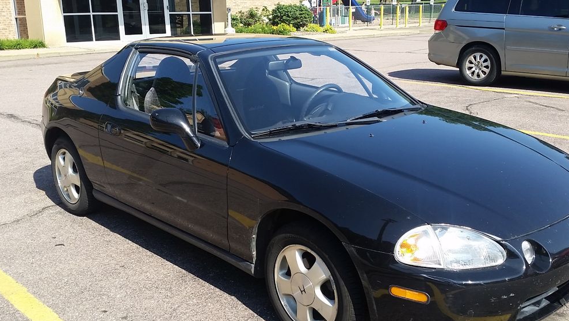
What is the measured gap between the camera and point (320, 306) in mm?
2862

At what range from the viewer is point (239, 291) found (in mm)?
3607

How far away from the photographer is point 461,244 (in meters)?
2.54

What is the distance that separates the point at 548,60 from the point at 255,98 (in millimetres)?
8003

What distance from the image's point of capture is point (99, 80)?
4561 millimetres

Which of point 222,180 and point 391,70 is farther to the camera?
point 391,70

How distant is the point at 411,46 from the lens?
1983cm

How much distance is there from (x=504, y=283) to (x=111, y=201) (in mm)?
2947

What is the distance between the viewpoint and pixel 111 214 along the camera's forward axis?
4947mm

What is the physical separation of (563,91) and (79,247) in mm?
8927

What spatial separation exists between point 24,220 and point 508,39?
28.2 feet

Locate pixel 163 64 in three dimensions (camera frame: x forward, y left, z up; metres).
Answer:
(4.05, 0.83, 0.66)

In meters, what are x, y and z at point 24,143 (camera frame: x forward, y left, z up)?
(7.28, 3.20, 0.20)

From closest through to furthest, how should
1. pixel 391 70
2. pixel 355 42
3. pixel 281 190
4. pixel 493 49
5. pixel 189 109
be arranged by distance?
pixel 281 190 → pixel 189 109 → pixel 493 49 → pixel 391 70 → pixel 355 42

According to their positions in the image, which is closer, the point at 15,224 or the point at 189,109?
the point at 189,109

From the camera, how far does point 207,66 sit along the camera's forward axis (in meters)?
3.64

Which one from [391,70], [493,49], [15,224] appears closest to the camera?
[15,224]

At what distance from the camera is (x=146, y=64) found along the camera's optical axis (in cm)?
421

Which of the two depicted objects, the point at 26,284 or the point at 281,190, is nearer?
the point at 281,190

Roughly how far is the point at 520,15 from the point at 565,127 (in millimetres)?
3407

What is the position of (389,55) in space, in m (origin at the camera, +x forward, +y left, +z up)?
(17.07, -3.08, 3.08)

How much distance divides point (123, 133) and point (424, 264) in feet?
7.91

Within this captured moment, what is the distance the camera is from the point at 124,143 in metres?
4.07
